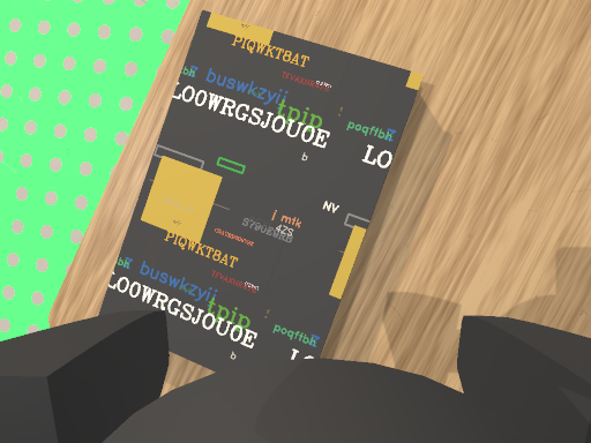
| the book @ (259, 193) depth | 228 mm |
| further back: the surface at (4, 306) or the surface at (233, 139) | the surface at (4, 306) |
| depth excess of the surface at (37, 73) over the surface at (257, 246) | 44 mm |
